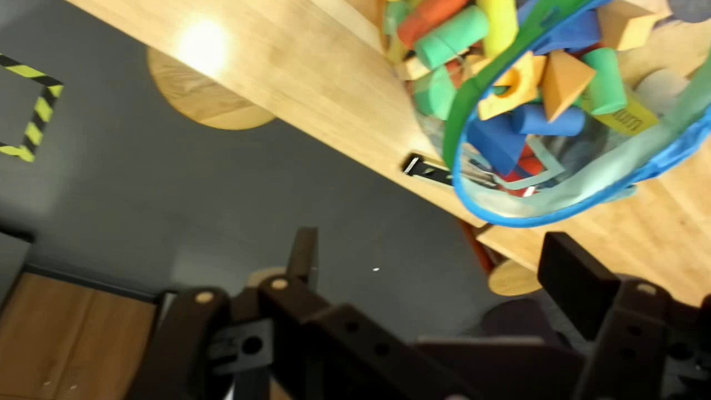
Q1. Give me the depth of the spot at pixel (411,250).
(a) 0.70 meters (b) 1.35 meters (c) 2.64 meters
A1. c

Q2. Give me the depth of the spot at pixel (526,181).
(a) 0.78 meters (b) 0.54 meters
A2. b

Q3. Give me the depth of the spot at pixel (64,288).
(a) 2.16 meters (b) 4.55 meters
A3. a

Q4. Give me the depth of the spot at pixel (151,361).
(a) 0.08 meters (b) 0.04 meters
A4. a

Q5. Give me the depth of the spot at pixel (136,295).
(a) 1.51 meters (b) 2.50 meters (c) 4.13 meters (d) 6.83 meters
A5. b

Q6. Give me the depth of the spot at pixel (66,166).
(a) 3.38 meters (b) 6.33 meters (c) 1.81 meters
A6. c

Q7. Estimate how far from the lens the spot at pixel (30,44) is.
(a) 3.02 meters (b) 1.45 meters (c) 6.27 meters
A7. b

